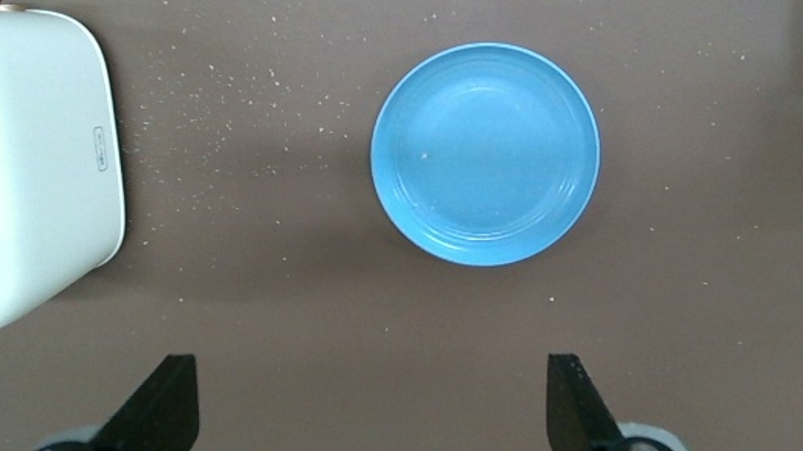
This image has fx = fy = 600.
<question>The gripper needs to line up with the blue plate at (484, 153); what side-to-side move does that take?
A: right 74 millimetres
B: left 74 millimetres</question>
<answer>A: right 74 millimetres</answer>
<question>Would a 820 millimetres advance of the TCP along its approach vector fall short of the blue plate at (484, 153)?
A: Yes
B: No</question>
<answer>B: No</answer>
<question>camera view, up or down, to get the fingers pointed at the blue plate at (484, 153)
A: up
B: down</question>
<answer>A: up</answer>
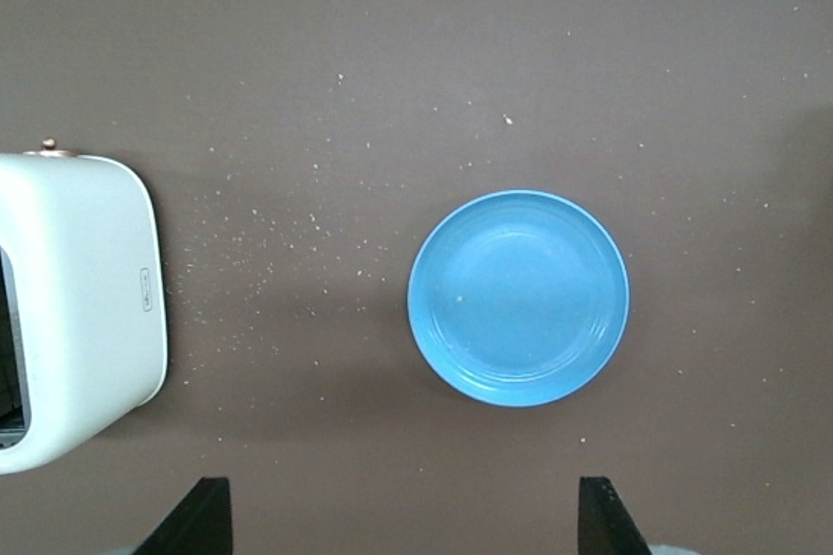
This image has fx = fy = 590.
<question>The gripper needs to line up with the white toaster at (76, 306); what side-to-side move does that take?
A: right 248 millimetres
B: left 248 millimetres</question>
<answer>B: left 248 millimetres</answer>
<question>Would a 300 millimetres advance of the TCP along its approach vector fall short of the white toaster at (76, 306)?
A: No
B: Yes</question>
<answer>A: No</answer>
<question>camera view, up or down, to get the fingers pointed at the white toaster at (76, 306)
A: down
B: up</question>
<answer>B: up</answer>
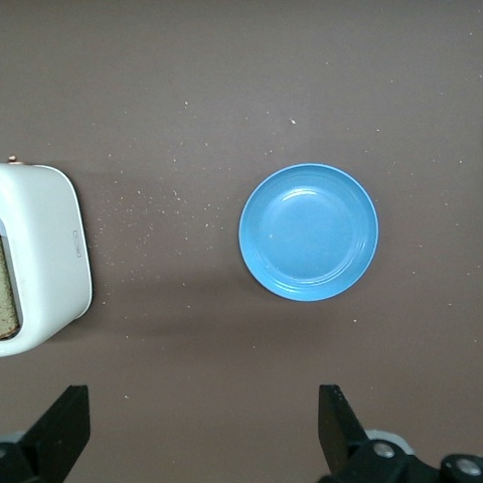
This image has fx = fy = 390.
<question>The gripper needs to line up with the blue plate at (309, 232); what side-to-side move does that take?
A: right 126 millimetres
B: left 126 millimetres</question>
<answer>A: right 126 millimetres</answer>
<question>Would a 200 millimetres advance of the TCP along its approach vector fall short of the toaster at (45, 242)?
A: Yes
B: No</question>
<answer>A: Yes</answer>
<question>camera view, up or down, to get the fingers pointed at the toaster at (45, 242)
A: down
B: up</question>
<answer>B: up</answer>
